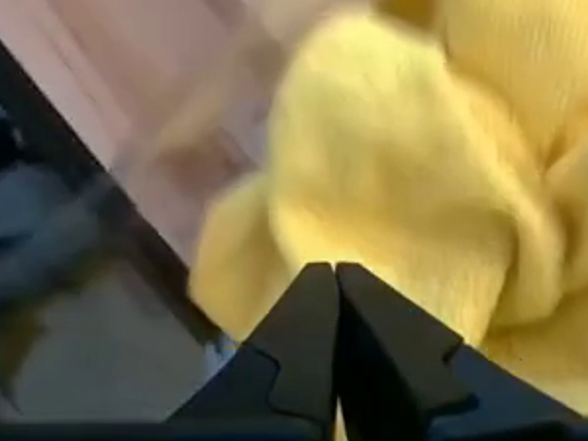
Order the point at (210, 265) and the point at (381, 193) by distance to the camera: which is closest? The point at (381, 193), I think.
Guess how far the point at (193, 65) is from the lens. Close to 9.5 in.
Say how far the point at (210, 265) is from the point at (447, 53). Around 3.6 in, point to point.
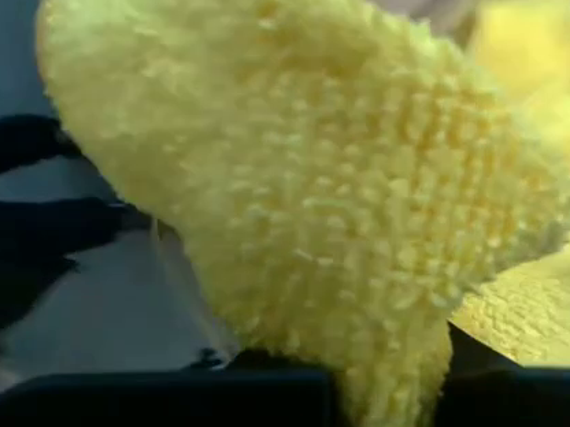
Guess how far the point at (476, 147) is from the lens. Close to 2.5 in.
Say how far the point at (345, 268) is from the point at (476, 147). Around 1.0 in, point to point.
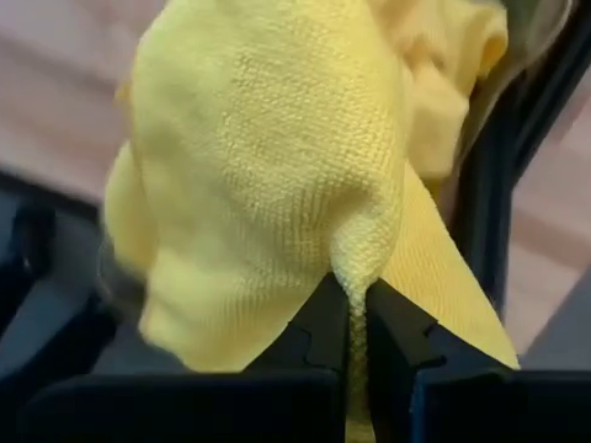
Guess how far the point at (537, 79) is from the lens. Close to 10.7 in.
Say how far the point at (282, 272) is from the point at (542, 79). Around 10.4 in, point to point.
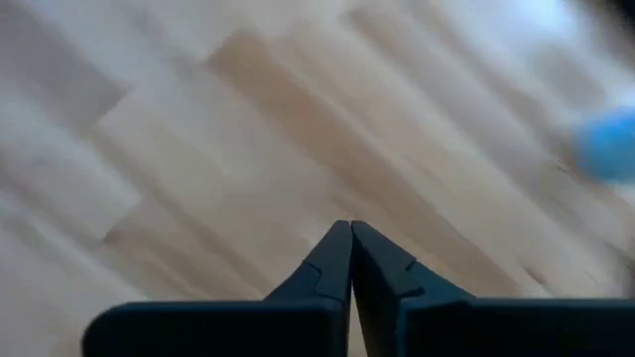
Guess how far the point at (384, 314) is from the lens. Close to 2.7 in.
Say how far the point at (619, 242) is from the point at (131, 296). Around 15.2 in, point to point.
